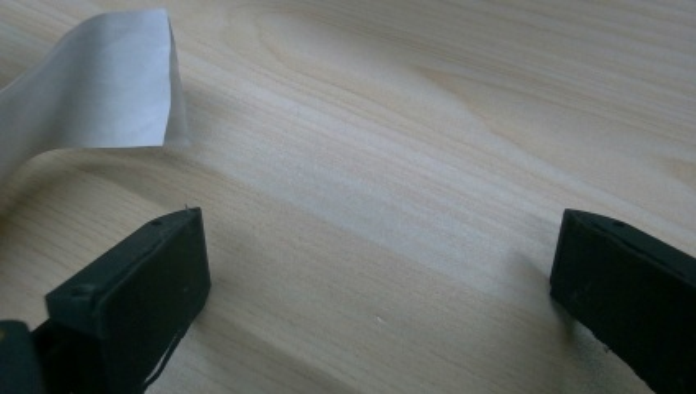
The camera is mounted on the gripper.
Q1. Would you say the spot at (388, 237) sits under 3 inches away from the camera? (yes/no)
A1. no

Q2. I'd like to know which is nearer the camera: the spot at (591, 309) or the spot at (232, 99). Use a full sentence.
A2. Depth-wise, of the spot at (591, 309) and the spot at (232, 99), the nearer is the spot at (591, 309).

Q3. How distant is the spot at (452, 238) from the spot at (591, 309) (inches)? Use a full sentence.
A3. Taking depth into account, the spot at (591, 309) and the spot at (452, 238) are 1.5 inches apart.

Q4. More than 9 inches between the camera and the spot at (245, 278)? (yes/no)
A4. no

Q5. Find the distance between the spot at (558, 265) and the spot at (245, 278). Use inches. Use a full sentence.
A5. The Euclidean distance from the spot at (558, 265) to the spot at (245, 278) measures 3.1 inches.

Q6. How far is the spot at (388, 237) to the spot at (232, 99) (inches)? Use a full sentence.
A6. The real-world distance between the spot at (388, 237) and the spot at (232, 99) is approximately 2.9 inches.

